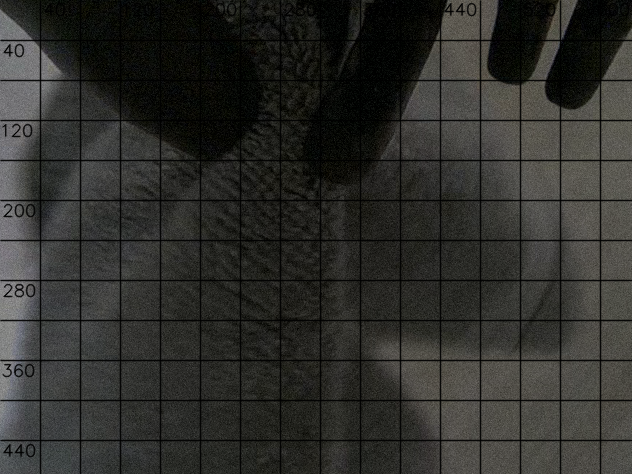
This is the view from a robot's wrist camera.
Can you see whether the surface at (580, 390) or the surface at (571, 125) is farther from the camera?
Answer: The surface at (571, 125).
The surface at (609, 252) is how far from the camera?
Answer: 0.613 meters.
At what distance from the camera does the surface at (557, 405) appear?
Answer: 0.597 meters.
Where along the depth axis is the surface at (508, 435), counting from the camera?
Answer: 0.619 meters.
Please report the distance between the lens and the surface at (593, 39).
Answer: 0.134 meters.
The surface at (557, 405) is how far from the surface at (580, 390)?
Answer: 0.029 meters.
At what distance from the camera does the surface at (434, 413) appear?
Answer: 0.682 meters.
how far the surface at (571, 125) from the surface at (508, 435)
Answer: 0.380 meters.
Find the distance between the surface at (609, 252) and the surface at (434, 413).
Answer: 0.275 meters.
